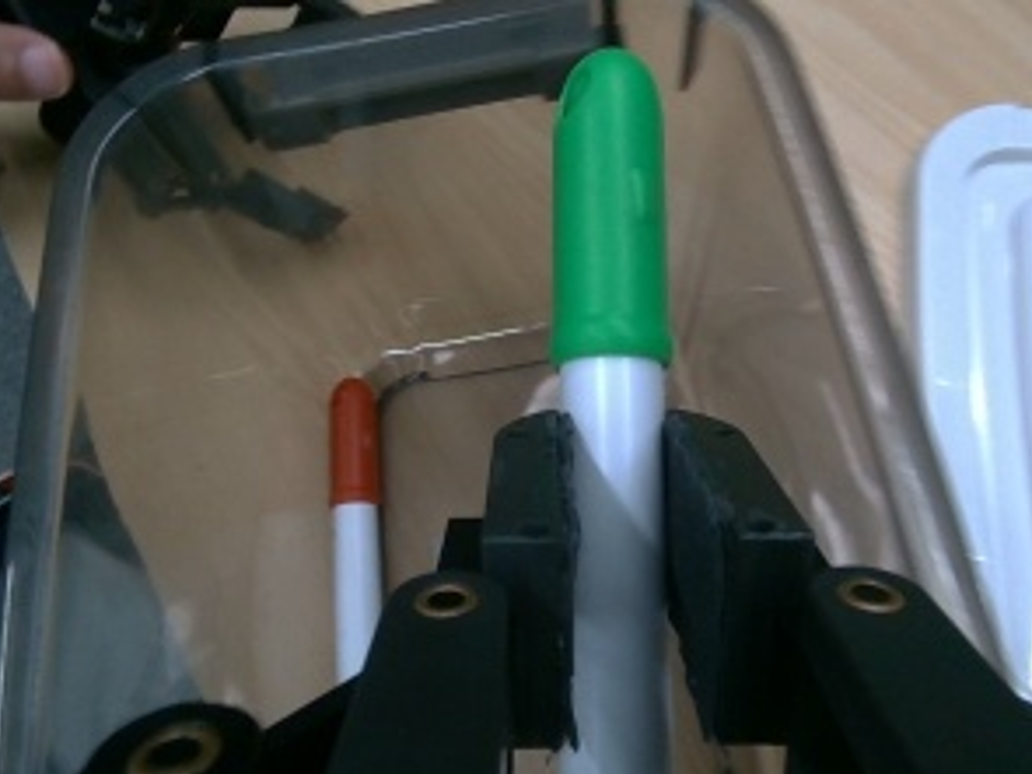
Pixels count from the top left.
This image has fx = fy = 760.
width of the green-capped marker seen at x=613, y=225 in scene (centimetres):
1.7
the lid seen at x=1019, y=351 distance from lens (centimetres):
25.7
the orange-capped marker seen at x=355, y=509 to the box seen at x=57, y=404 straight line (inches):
4.4
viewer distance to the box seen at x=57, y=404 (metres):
0.149
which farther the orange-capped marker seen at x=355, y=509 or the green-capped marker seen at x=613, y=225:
orange-capped marker
